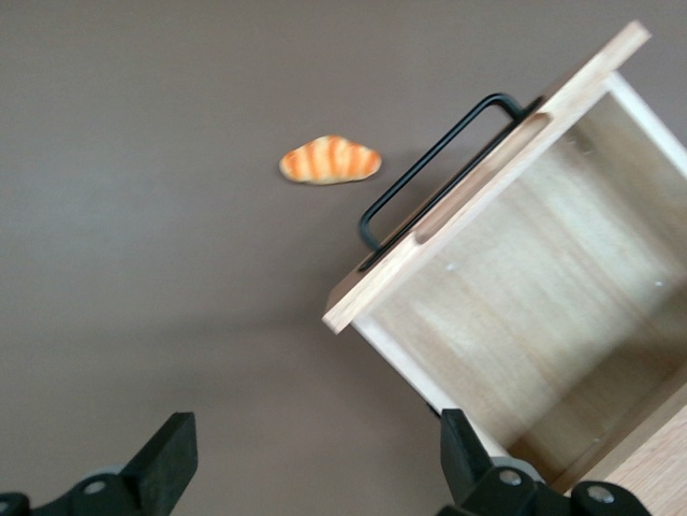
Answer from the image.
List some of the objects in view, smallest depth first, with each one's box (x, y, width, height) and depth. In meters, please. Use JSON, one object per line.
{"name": "wooden drawer", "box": [323, 23, 364, 467], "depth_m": 0.405}
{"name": "orange striped bread", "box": [279, 135, 102, 49], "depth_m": 0.553}

